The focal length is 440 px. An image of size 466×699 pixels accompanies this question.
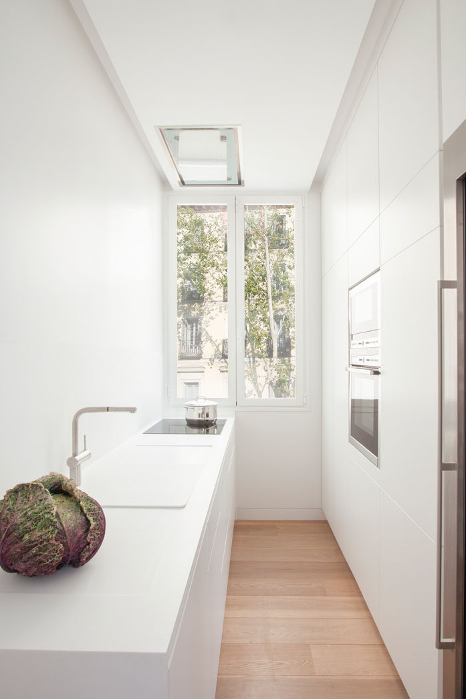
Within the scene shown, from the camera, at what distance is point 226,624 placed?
6.68 feet

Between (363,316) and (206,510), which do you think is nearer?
(206,510)

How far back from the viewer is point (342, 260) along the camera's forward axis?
2641mm

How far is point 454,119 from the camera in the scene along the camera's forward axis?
1.17 metres

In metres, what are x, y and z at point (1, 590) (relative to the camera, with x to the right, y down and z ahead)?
(-0.46, 0.48, 0.86)

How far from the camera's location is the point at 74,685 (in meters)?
0.67

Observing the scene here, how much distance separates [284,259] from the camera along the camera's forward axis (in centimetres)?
352

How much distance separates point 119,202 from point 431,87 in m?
1.54

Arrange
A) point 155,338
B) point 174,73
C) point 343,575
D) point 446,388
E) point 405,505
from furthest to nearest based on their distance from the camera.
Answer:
point 155,338, point 343,575, point 174,73, point 405,505, point 446,388

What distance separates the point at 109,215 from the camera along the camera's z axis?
2.14 meters

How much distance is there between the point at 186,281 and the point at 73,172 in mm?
1823

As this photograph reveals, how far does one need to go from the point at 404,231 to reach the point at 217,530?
128cm

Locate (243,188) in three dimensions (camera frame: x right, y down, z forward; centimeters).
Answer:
(8, -122, 341)

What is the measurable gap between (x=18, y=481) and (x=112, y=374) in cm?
92

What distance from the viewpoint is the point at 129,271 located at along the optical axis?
2.52m

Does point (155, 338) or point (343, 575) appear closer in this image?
point (343, 575)

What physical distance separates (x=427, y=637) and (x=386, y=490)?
0.53 metres

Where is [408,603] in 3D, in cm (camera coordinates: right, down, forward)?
(60, 87, 148)

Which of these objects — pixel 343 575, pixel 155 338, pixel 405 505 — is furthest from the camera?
pixel 155 338

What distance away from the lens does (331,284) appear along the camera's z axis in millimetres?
2995

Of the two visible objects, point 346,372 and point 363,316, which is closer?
point 363,316

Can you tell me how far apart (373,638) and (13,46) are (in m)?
2.57

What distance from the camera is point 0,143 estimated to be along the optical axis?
4.02 feet
